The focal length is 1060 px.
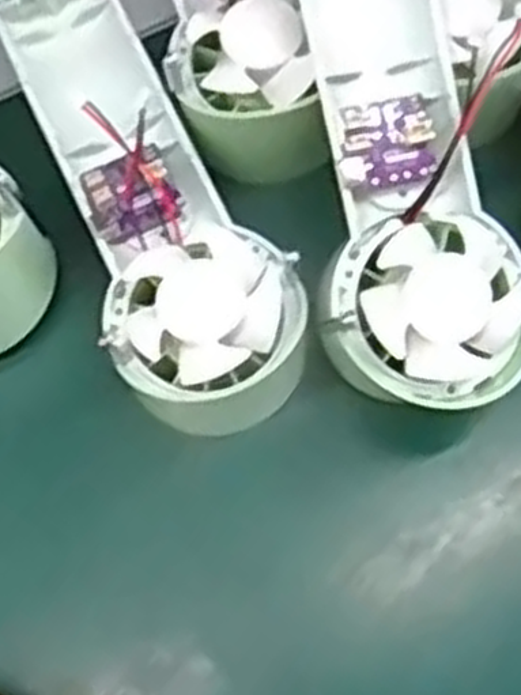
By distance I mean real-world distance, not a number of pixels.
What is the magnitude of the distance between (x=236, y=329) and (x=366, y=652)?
29.1 centimetres

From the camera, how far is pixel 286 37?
0.346 m

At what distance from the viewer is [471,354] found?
1.020 feet

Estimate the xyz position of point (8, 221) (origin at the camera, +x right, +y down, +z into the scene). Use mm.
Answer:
(-78, -39, 336)

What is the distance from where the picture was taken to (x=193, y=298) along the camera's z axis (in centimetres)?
31.9

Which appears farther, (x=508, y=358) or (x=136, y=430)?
(x=136, y=430)

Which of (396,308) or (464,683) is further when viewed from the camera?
(464,683)

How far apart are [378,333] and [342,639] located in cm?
29.3

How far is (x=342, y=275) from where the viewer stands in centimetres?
32.0

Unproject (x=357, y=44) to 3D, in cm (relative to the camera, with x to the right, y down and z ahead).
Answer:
(3.0, -9.4, 33.4)

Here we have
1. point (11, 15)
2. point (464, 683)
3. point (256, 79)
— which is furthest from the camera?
point (464, 683)

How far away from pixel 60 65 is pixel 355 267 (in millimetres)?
134

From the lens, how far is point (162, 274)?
0.322 meters

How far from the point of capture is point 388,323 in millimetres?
309

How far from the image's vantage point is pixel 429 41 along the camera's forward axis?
337mm

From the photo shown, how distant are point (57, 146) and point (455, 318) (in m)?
0.144

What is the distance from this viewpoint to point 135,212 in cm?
34.5

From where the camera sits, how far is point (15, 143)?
392 millimetres

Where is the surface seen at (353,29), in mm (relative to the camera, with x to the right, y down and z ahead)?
(29, -99, 335)

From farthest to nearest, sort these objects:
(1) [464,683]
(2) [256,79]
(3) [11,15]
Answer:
(1) [464,683] > (3) [11,15] > (2) [256,79]

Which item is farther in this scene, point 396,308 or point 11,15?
point 11,15

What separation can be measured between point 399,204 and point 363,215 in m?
0.012

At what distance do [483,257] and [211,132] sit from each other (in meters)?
0.105
